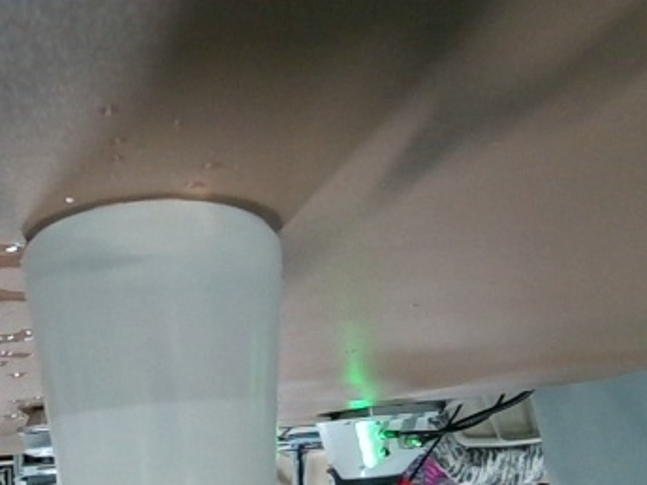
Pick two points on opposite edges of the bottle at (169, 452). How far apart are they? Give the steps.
True size ≈ 5.4 cm
Edges: (55, 455), (273, 450)
Size in the image = √((273 − 55)² + (455 − 450)²) = 218 px
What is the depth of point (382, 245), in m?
0.234
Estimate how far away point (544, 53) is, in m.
0.123
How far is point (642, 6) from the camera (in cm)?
11.2
